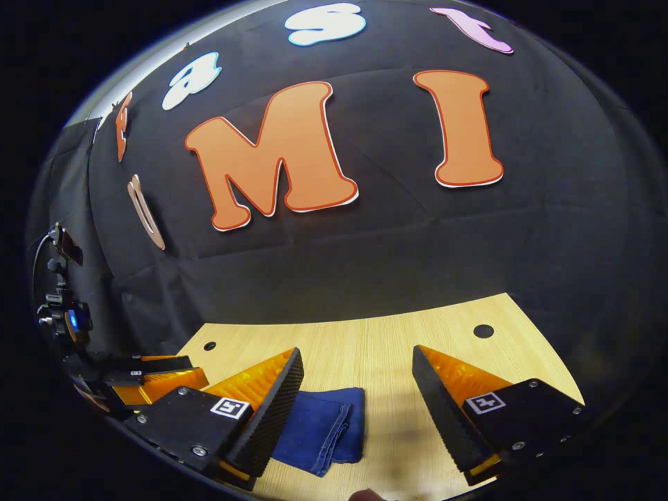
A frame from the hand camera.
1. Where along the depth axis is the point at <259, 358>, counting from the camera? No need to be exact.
0.53m.
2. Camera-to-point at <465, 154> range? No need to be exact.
0.34m.
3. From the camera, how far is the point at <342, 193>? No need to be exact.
0.41m.
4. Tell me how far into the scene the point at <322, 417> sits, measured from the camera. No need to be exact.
0.30m.
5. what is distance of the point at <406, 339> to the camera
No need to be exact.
0.46m.
